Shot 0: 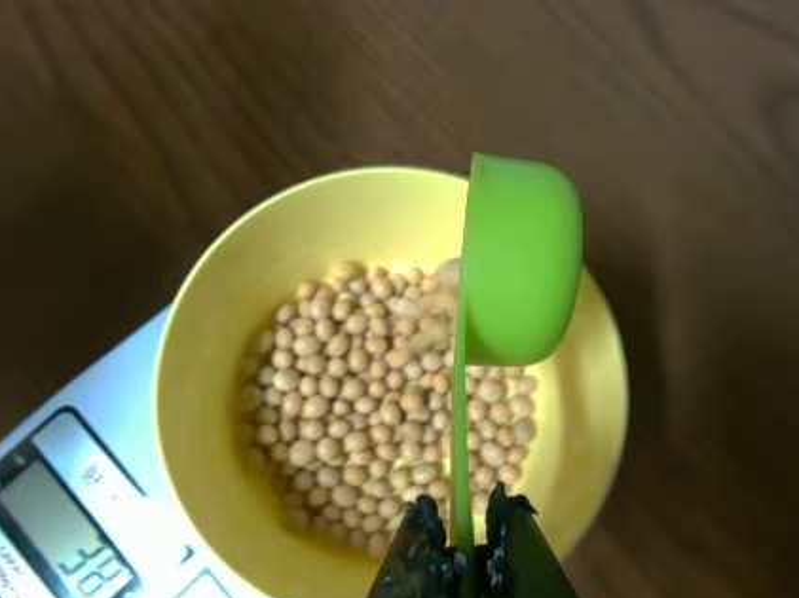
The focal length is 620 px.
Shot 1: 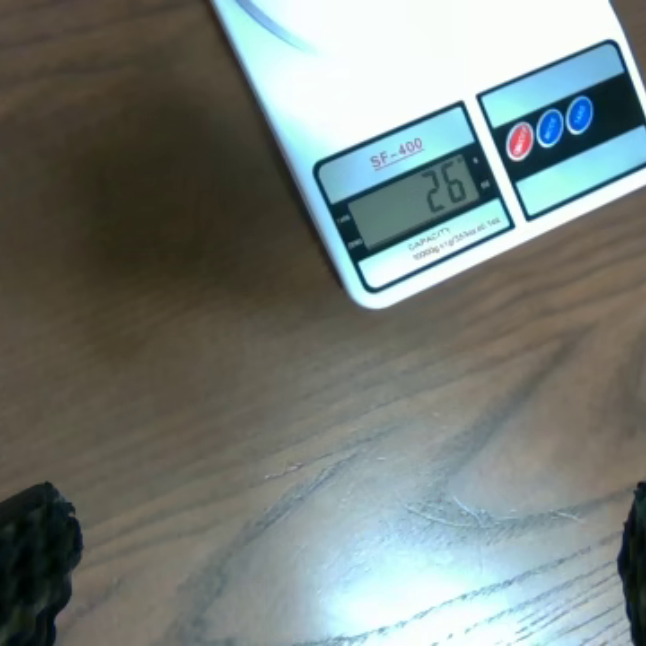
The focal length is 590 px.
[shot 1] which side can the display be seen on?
right
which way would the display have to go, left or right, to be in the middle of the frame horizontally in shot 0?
right
